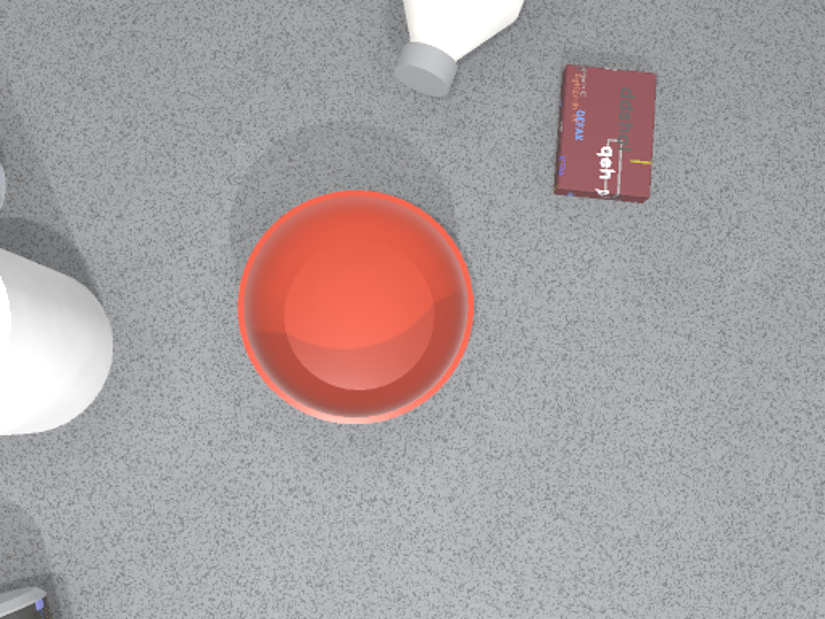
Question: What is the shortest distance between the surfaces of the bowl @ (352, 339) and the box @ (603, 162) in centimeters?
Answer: 7.2

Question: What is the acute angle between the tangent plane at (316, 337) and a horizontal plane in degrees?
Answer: 0

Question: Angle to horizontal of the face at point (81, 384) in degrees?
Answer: 90

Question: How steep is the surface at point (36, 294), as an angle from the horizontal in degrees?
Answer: 90

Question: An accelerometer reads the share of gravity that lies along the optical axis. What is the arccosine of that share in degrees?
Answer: 7

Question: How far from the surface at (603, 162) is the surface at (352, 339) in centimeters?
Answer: 16.5

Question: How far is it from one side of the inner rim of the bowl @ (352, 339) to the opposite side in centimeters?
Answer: 10.7

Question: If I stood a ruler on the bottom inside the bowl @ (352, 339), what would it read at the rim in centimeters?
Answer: 3.9

